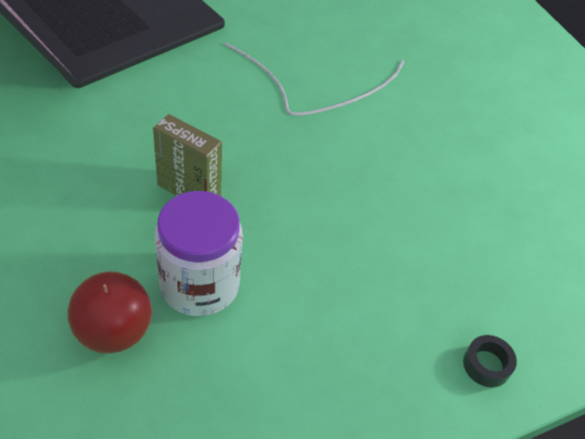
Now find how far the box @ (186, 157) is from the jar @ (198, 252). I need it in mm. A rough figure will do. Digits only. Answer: 152
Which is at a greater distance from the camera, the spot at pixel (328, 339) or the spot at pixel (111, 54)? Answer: spot at pixel (111, 54)
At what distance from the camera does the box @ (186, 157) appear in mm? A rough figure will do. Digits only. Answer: 770
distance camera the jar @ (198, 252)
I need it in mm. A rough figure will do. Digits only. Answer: 654
